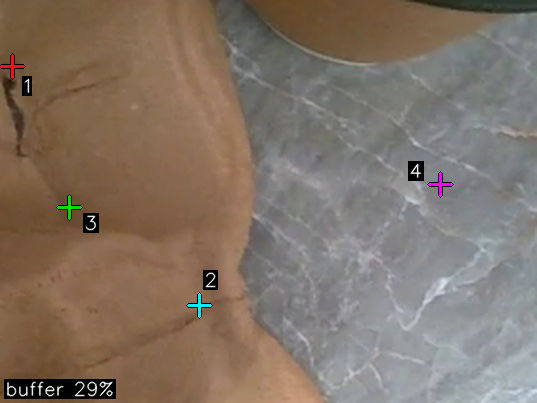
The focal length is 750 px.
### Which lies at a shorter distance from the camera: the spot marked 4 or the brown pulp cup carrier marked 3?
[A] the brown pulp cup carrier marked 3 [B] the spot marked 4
[A]

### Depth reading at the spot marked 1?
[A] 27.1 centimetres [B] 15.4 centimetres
[B]

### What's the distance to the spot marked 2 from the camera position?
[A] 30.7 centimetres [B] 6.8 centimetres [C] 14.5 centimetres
[C]

